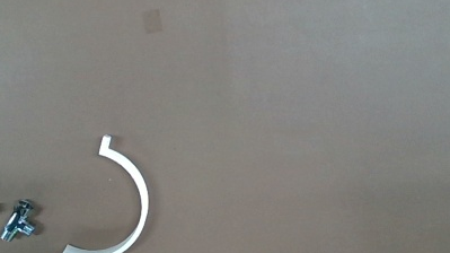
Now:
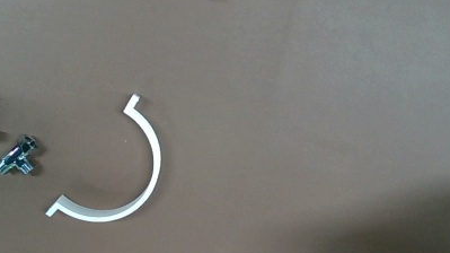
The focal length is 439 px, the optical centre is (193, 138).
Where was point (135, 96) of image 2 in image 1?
[107, 137]
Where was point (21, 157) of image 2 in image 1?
[21, 221]
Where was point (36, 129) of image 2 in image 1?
[28, 192]
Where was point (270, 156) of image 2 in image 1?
[244, 155]
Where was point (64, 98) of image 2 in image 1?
[45, 157]
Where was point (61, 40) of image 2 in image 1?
[27, 106]
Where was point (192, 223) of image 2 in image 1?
[192, 236]
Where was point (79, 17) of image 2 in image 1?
[37, 82]
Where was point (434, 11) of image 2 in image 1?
out of view
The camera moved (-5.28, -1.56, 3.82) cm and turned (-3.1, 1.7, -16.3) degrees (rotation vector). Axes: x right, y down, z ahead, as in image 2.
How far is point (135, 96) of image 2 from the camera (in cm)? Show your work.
In image 1: (107, 137)
Lens distortion: small
With the camera's turn undone = (107, 137) rotated by (3.1, -1.7, 16.3) degrees = (100, 87)
Disparity in x = 100 − 135 = -35 px
Pixels from centre = 100 − 193 = -93 px
Depth = (focal length × move right − pixels from centre × move ahead) ÷ disparity = (439 × (-5.28) − (-93) × 3.82) ÷ (-35) = (-2317.92 − (-355.26)) ÷ (-35) = -1962.66 ÷ (-35) = 56.1 cm
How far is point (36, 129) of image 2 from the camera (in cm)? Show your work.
In image 1: (28, 192)
Lens distortion: small
With the camera's turn undone = (28, 192) rotated by (3.1, -1.7, 16.3) degrees = (8, 118)
Disparity in x = 8 − 36 = -28 px
Pixels from centre = 8 − 193 = -185 px
Depth = (focal length × move right − pixels from centre × move ahead) ÷ disparity = (439 × (-5.28) − (-185) × 3.82) ÷ (-28) = (-2317.92 − (-706.7)) ÷ (-28) = -1611.22 ÷ (-28) = 57.5 cm
